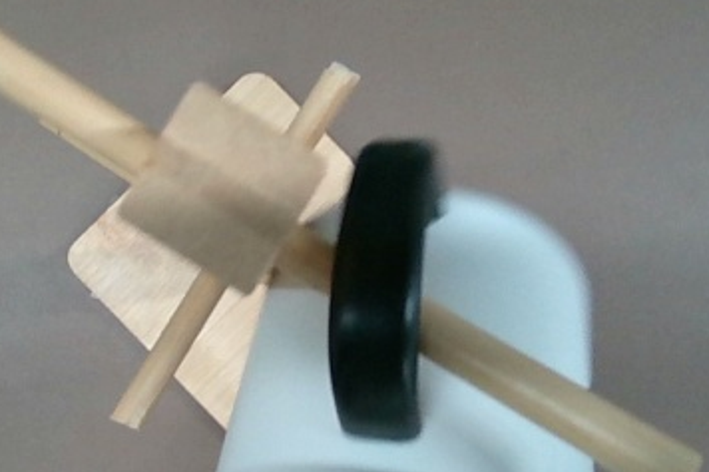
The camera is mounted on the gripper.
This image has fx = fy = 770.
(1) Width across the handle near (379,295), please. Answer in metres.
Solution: ~0.015 metres
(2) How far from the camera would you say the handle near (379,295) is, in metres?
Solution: ~0.131 metres
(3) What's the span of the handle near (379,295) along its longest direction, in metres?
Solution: ~0.057 metres
